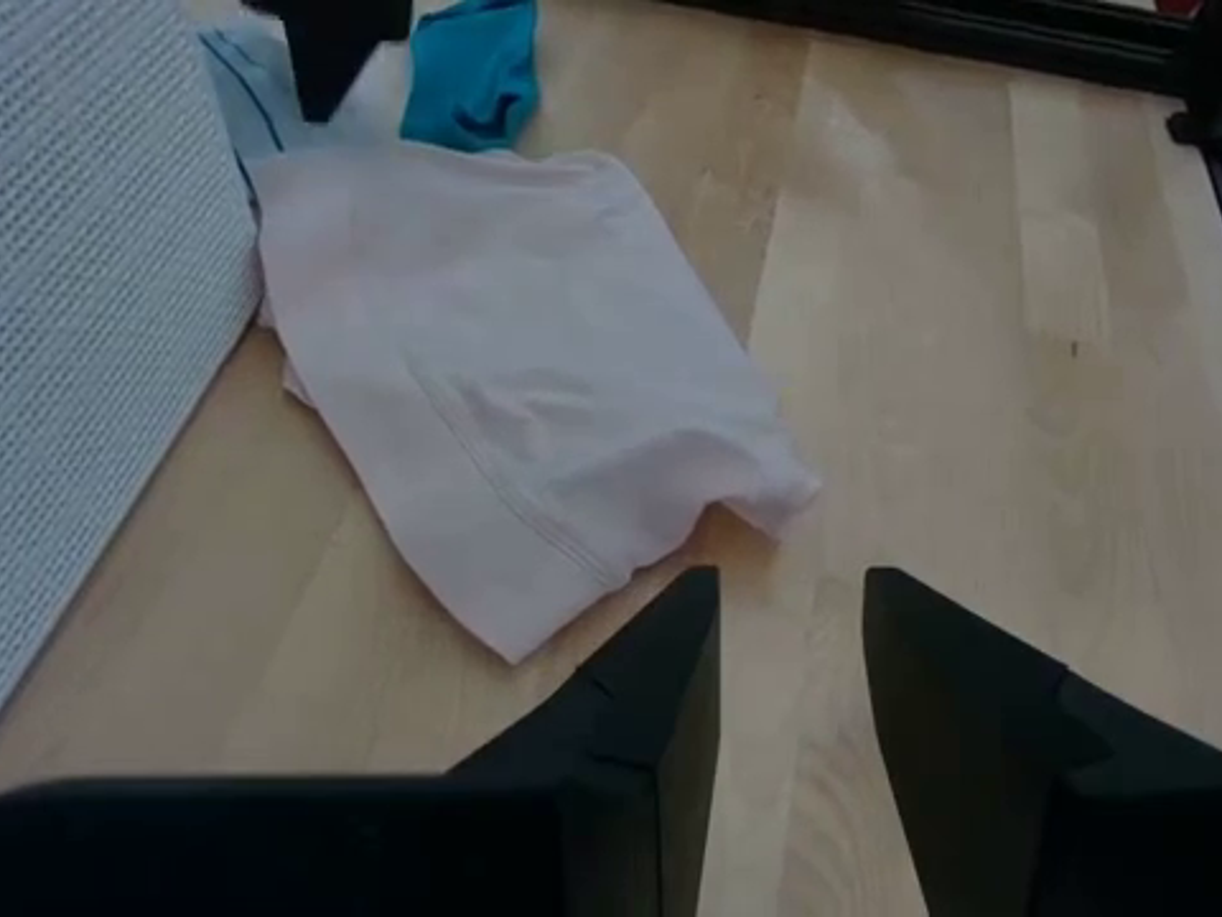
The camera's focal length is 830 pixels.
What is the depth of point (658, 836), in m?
0.06
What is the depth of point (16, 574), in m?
0.24
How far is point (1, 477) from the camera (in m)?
0.23
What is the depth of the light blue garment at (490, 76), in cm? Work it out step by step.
Physical span ~ 6.5 cm
Edges: (413, 76), (535, 76)
Span in the image = 535 - 413 = 122 px
Depth = focal length * physical span / span in the image = 830 * 6.5 / 122 = 44.2 cm
